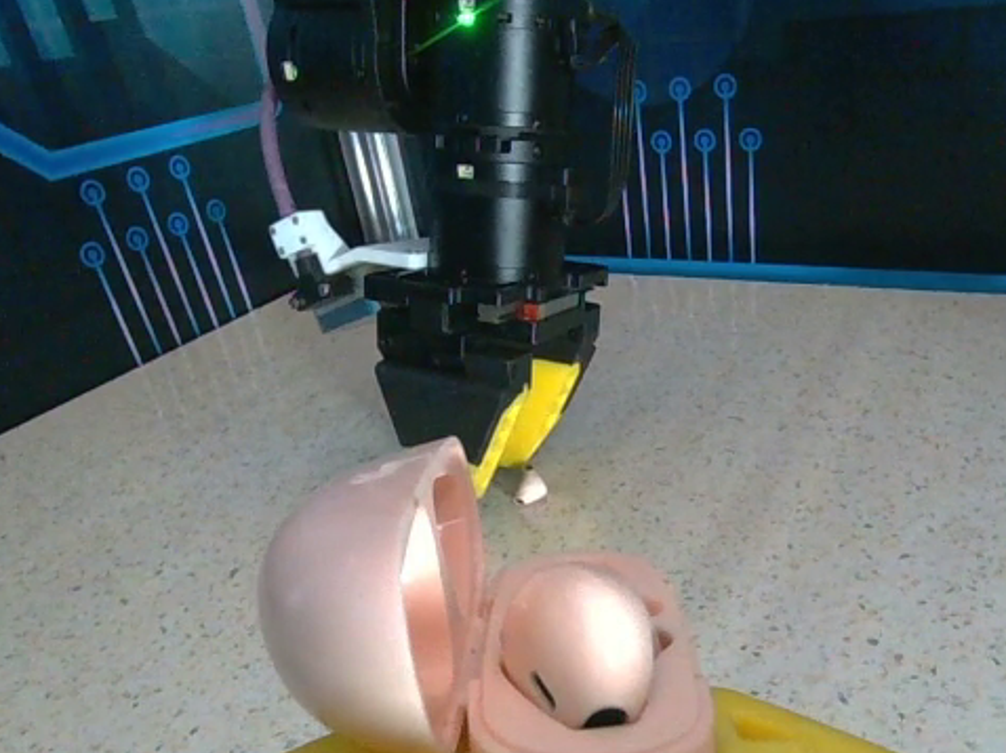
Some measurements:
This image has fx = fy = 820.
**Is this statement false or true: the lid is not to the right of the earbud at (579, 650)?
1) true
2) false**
1

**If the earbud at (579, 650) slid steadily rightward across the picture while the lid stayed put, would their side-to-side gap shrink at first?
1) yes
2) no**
2

